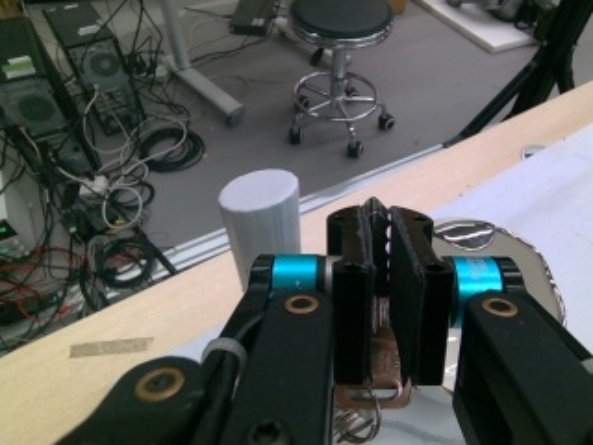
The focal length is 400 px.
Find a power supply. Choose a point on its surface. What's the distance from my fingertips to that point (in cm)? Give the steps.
Where the fingertips would meet: pixel (371, 249), depth ≈ 11.4 cm
Power supply: pixel (84, 36), depth ≈ 125.5 cm
Ahead = object depth − fingertip depth = 125.5 − 11.4 = 114.1 cm
Right of the fingertips ≈ -80.6 cm
Down from the fingertips ≈ -59.4 cm
Straight-line distance = √(ahead² + right² + down²) = √(114.1² + (-80.6)² + (-59.4)²) = 151.8 cm
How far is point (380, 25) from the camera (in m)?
1.177
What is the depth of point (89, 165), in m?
1.308
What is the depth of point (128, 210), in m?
1.234
